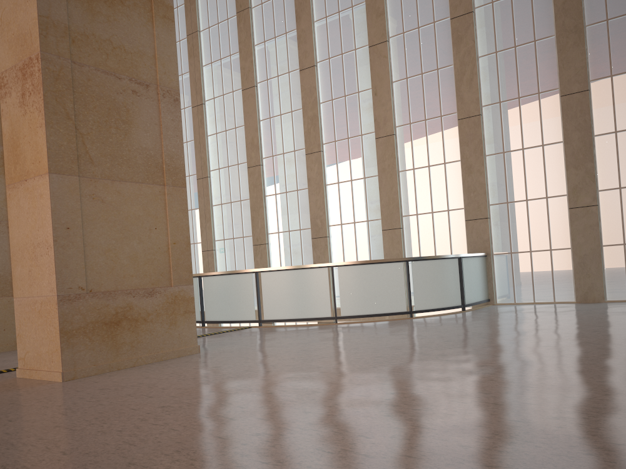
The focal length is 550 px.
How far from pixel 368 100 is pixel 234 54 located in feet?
25.2

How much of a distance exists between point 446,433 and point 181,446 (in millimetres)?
2434

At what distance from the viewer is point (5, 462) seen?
4931 mm

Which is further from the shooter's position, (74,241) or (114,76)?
(114,76)

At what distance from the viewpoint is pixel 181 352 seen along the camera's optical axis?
1120cm

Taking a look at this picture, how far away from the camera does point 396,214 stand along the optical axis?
815 inches

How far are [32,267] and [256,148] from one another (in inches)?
626

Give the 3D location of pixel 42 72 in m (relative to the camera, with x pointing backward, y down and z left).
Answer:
(-9.52, -2.73, 4.57)

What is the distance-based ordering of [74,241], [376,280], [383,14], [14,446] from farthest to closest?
[383,14], [376,280], [74,241], [14,446]

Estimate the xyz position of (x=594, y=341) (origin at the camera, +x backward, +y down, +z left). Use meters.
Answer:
(-9.36, 1.84, -4.81)

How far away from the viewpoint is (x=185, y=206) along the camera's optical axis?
11.8 meters

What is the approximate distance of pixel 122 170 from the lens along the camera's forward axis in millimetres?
10632

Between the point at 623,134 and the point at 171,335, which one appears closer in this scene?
the point at 171,335

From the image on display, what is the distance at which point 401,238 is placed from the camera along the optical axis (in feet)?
67.5

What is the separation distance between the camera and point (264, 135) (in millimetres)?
24720

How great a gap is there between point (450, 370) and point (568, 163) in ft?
39.3

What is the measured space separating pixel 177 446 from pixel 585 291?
50.1ft

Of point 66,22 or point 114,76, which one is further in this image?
point 114,76

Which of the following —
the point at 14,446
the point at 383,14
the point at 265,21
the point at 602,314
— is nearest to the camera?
the point at 14,446

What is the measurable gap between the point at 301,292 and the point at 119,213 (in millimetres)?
6907

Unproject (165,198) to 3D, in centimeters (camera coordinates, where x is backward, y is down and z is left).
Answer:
(-1138, -72, 302)

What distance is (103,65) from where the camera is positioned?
1055 cm

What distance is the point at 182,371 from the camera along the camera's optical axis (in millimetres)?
9367
